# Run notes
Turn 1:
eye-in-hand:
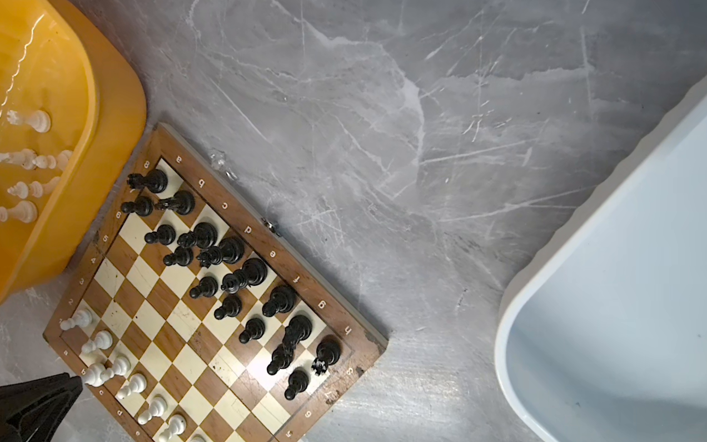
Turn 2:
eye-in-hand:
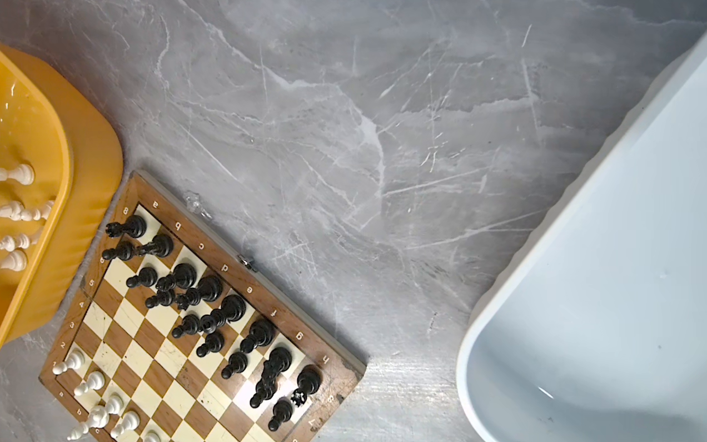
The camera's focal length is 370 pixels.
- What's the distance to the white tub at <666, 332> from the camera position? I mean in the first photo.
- 9.4in
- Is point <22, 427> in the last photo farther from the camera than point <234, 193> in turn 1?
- Yes
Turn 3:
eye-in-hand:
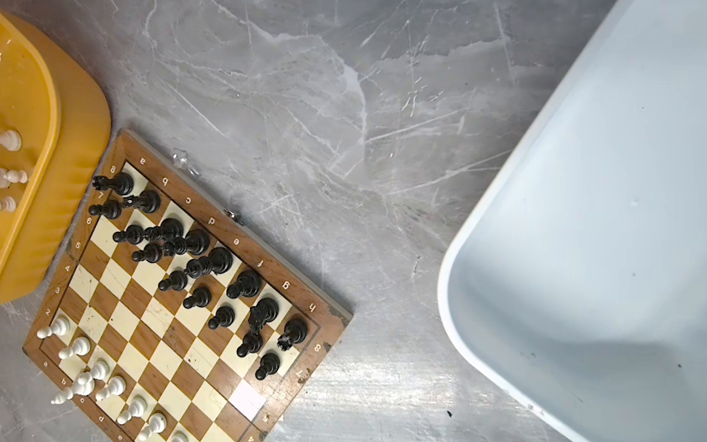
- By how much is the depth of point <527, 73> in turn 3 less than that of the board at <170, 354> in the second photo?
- 1.9in
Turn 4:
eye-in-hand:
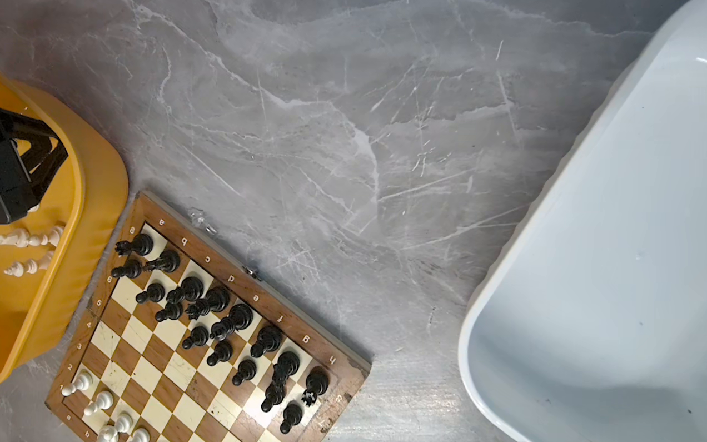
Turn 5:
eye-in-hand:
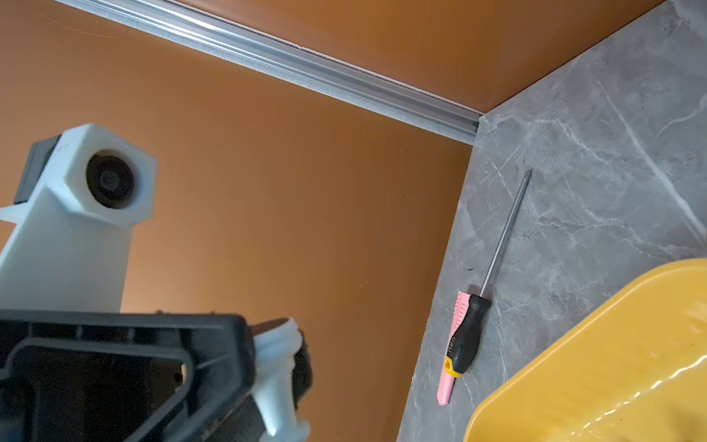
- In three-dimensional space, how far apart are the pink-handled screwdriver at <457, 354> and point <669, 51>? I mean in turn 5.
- 12.9in
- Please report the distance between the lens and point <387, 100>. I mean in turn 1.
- 10.4in
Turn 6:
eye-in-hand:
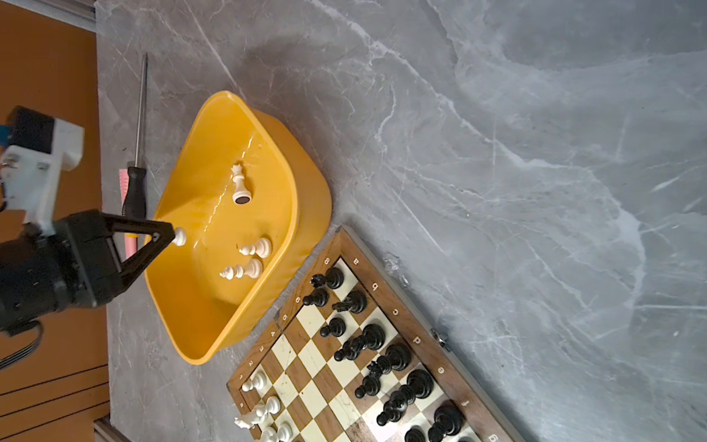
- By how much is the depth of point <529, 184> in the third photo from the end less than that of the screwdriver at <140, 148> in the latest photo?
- 10.8in
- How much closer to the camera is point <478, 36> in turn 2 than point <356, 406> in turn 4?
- 2.1in
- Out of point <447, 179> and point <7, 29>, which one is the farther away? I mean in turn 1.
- Point <7, 29>
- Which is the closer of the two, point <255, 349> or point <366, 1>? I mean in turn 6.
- Point <366, 1>
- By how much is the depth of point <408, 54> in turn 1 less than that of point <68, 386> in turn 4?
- 2.2in
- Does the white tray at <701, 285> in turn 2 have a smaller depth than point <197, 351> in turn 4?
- Yes
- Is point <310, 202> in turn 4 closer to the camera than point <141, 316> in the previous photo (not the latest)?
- No
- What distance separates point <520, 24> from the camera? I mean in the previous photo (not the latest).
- 18.0in
